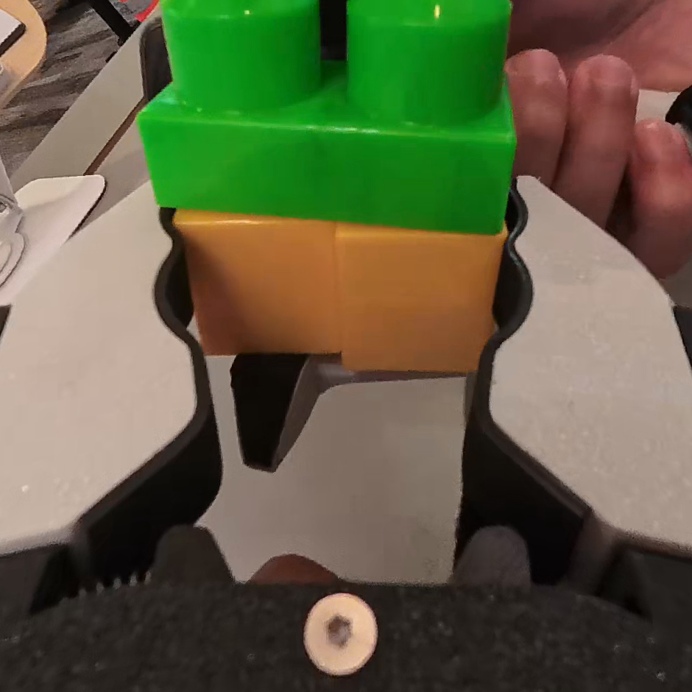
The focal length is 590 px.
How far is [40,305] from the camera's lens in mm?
89

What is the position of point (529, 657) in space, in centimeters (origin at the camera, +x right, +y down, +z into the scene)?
(1.5, 2.4, 5.4)

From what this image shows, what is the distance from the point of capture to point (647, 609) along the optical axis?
6.1 centimetres

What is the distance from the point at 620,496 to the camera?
68 mm

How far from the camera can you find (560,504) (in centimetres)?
6.9

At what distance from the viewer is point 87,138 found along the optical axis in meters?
0.59

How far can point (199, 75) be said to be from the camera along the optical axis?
9.0 centimetres

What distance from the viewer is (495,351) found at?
8.3 cm

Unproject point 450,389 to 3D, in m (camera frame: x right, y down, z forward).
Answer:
(0.043, 0.013, 0.249)

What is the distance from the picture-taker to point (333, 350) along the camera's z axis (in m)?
0.13

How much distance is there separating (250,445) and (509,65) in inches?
4.51

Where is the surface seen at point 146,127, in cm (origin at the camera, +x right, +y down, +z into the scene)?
(-3.4, -3.8, 9.4)

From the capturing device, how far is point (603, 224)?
15.5 cm
